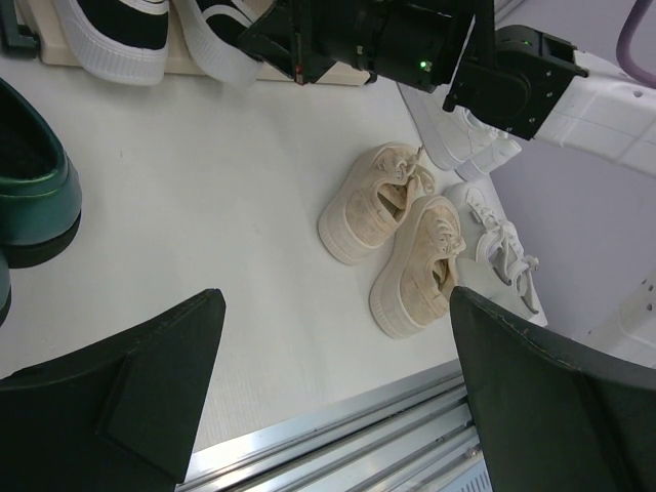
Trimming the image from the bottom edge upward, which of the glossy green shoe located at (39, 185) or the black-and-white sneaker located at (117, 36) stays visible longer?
the black-and-white sneaker
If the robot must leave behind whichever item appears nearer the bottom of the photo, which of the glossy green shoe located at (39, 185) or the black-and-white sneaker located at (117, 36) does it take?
the black-and-white sneaker
